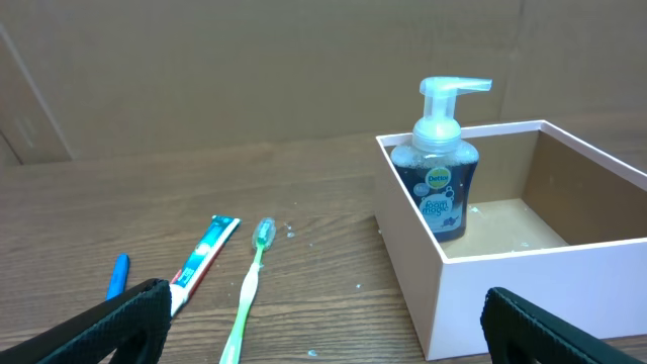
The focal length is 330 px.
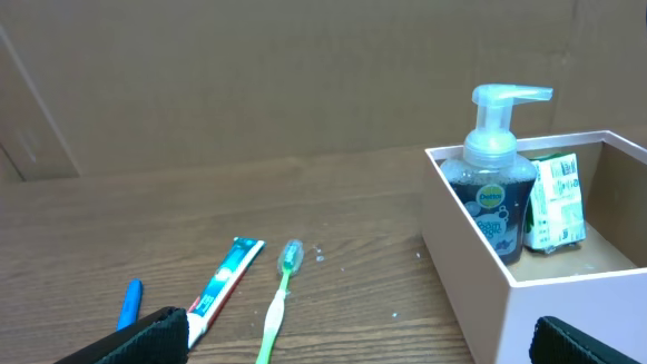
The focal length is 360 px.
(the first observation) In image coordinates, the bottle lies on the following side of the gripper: right.
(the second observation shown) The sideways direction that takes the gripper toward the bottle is right.
